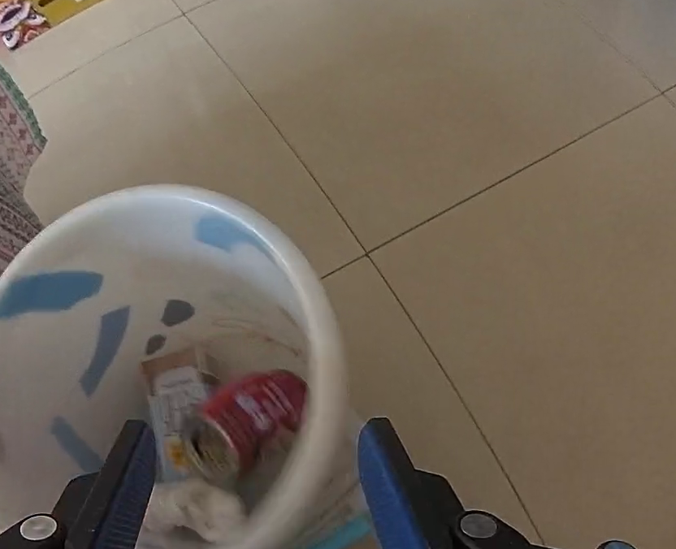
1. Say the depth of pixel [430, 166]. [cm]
61
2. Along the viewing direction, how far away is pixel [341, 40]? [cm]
73
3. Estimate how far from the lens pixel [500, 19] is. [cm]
74
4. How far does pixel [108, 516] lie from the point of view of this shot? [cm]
7
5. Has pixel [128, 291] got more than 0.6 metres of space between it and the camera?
no
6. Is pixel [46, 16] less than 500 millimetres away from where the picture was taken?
no
